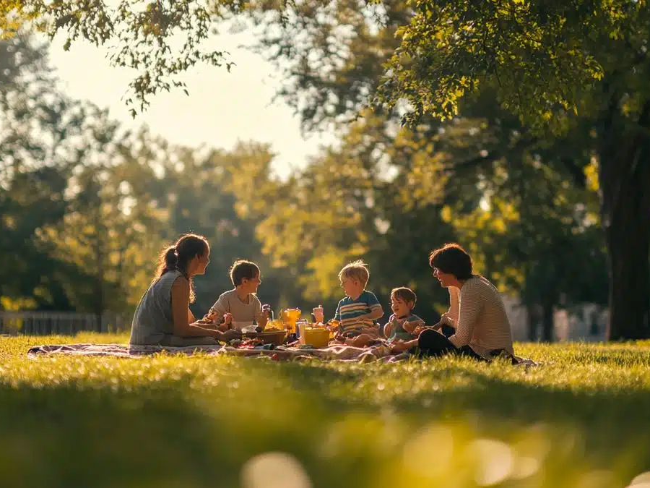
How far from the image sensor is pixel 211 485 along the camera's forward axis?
3615mm

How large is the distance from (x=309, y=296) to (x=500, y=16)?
3651 cm

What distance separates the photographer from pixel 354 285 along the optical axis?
13334 mm

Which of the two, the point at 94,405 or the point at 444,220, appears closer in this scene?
the point at 94,405

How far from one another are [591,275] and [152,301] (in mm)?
39322

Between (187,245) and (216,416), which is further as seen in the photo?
(187,245)

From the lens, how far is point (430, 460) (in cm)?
391

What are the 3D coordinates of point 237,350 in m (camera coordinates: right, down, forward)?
(-0.94, 1.15, 11.11)

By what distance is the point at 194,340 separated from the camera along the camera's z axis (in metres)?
11.8

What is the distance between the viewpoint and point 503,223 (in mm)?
42653

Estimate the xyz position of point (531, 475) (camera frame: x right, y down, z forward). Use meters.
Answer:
(0.77, 0.86, 3.84)

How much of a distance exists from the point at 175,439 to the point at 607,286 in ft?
164

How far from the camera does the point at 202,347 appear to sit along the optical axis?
37.8 feet

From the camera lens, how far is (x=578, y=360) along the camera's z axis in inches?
533

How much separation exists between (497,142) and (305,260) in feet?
103

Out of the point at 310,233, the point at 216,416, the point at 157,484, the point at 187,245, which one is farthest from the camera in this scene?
the point at 310,233

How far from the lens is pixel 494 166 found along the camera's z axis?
2965cm

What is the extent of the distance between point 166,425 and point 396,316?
7.46m

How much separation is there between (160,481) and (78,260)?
38089mm

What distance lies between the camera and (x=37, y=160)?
44823 millimetres

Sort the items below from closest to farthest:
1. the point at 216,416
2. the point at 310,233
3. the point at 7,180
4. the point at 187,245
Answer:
1. the point at 216,416
2. the point at 187,245
3. the point at 310,233
4. the point at 7,180

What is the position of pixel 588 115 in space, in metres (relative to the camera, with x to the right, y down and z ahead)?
(4.67, -2.28, 18.34)
